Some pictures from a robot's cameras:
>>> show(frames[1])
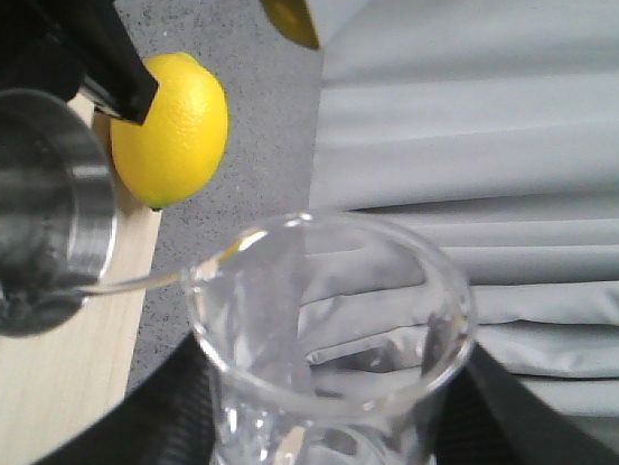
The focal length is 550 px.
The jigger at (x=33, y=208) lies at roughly 4.9 inches from the camera.
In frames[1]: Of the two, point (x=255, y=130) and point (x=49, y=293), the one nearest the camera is point (x=49, y=293).
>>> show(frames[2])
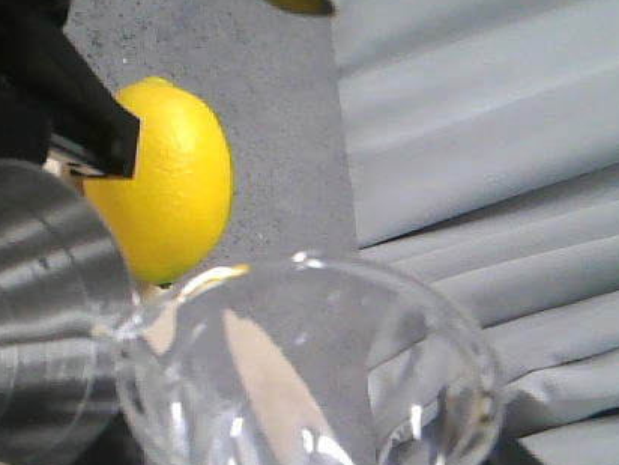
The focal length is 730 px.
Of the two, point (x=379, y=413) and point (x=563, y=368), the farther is point (x=563, y=368).
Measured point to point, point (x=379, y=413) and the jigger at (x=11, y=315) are 2.6 inches apart.
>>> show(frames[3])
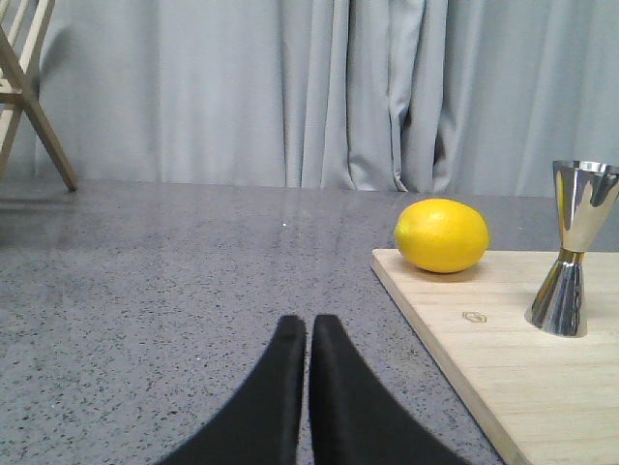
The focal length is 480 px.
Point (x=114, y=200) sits 25.0 inches from the camera.
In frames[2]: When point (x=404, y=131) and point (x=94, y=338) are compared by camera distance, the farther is point (x=404, y=131).
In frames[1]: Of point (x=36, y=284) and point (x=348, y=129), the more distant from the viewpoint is point (x=348, y=129).
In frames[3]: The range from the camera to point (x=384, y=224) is 24.4 inches.
